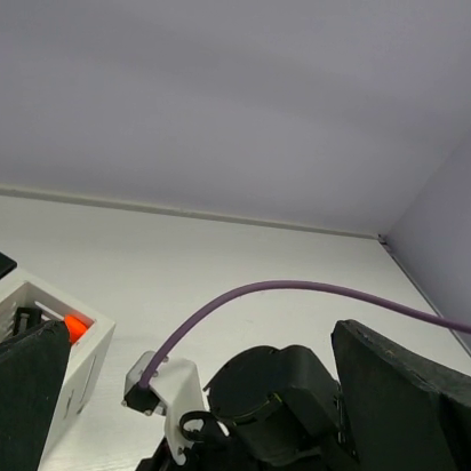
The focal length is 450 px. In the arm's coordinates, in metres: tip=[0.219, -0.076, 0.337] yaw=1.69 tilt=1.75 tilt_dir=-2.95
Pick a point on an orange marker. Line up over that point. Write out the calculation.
Orange marker: pixel (78, 330)
Going straight down, the gripper lands: below the picture
Offset right in the picture: about -0.044 m
Offset up in the picture: about 0.165 m
Picture right, in the arm's axes = (cos(yaw), sin(yaw)) = (cos(1.69), sin(1.69)) = (-0.119, 0.993)
Picture up, in the arm's axes = (-sin(yaw), cos(yaw)) = (-0.993, -0.119)
Move = offset right * picture right + offset up * picture up = -0.044 * (-0.119, 0.993) + 0.165 * (-0.993, -0.119) = (-0.159, -0.063) m
Target = tip + move = (0.219, -0.076) + (-0.159, -0.063) = (0.060, -0.139) m
Distance to move = sqrt((-0.159)^2 + (-0.063)^2) = 0.171 m
Lined up already (within 0.02 m)? 0.171 >= 0.02, so no
